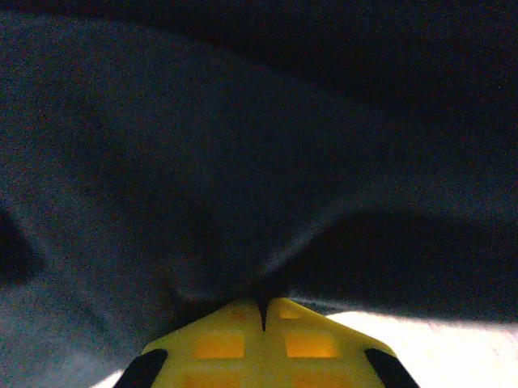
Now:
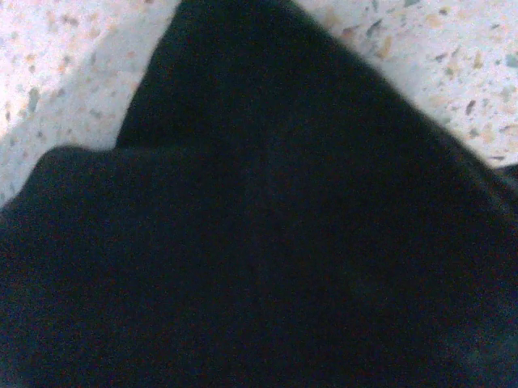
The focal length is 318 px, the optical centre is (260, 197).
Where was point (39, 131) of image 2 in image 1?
out of view
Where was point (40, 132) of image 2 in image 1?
out of view
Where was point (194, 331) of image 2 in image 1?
on the gripper
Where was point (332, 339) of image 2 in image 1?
on the gripper
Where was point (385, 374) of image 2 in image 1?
on the gripper
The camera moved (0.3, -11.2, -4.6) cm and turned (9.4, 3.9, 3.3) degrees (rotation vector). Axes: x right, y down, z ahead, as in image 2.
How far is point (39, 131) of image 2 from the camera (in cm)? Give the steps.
Match in image 1: out of view, so can't triangulate
Depth ≈ 9.2 cm
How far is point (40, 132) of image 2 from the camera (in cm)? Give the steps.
Match in image 1: out of view, so can't triangulate
Depth ≈ 9.2 cm
